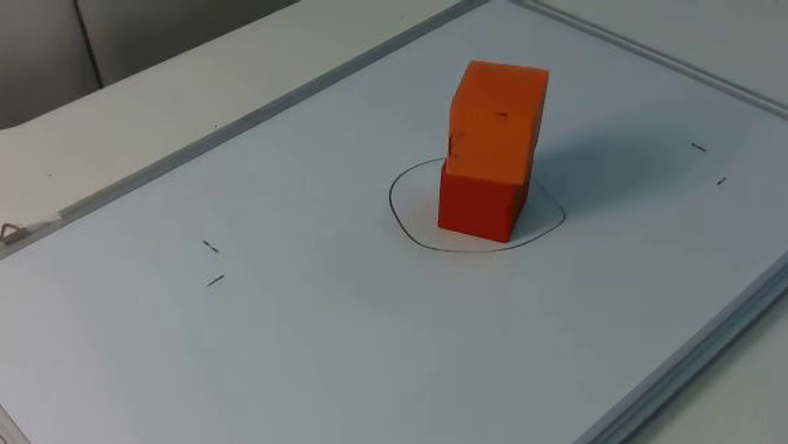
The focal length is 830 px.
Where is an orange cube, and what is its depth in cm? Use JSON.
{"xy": [497, 108], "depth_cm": 49.1}
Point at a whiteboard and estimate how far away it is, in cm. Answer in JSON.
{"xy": [218, 360], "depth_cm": 51.2}
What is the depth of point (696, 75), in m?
0.692
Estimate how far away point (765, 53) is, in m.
0.713
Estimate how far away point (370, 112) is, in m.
0.678
